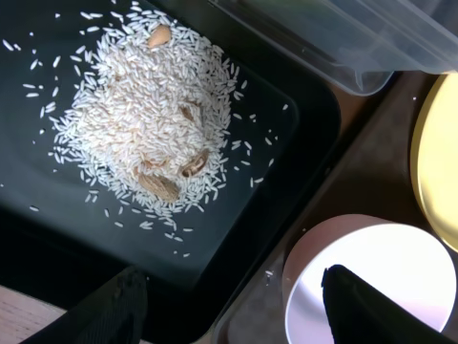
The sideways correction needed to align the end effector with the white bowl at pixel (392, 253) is 116mm right.
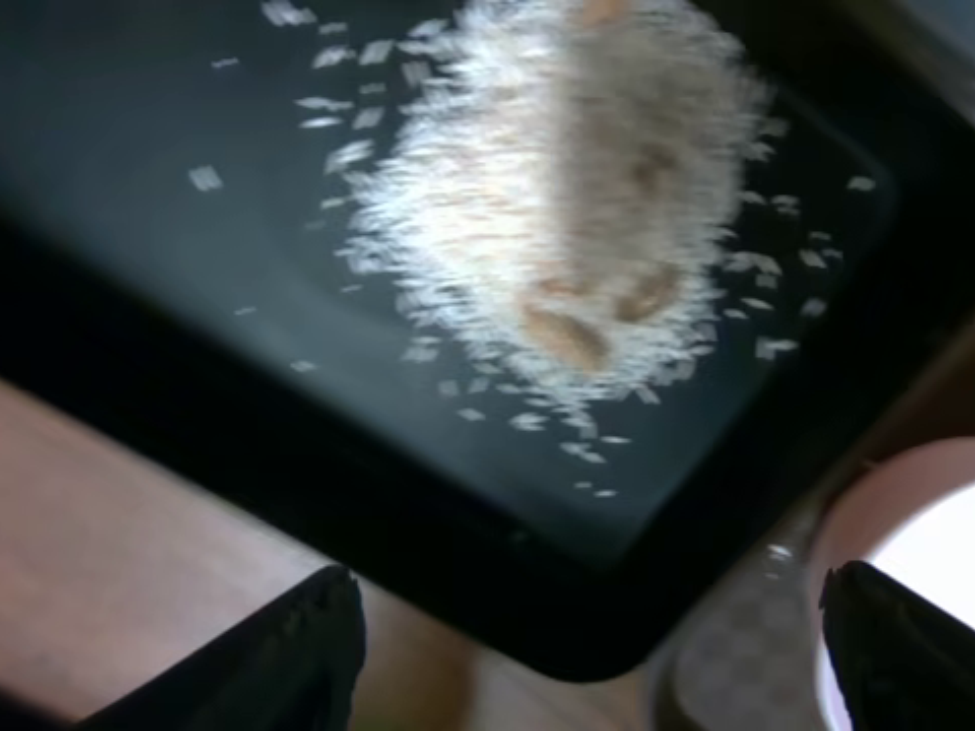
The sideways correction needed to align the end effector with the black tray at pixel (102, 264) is 143mm left.
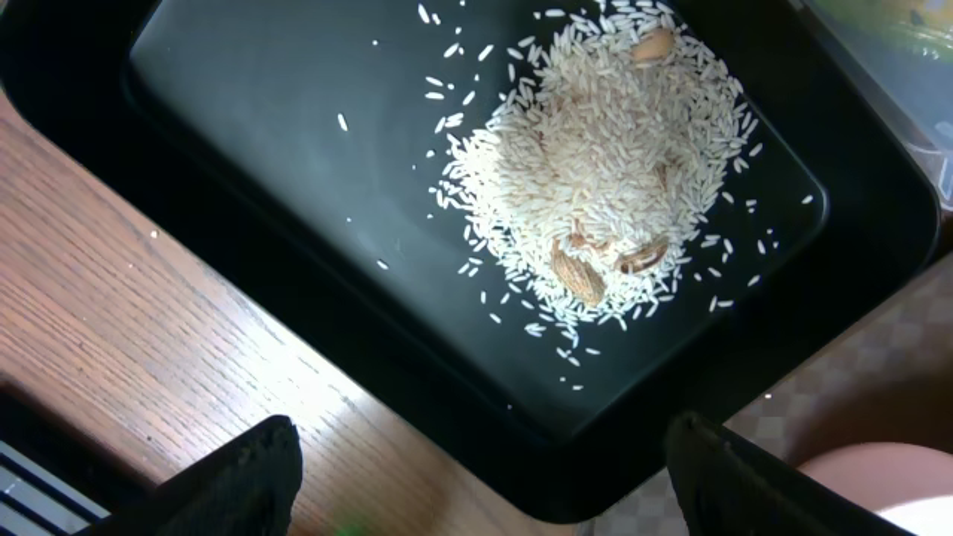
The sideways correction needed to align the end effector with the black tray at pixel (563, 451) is 40mm right.
